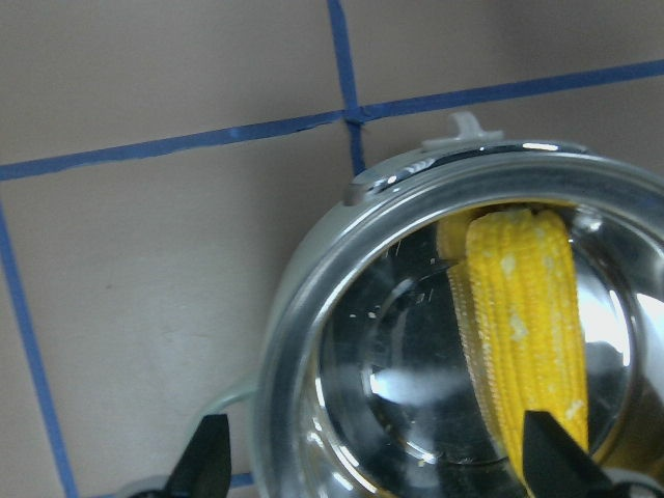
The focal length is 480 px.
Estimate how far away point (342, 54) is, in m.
0.321
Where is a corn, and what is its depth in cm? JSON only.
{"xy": [515, 280], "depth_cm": 25.5}
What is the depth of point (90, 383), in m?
0.351
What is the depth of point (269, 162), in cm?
33.0
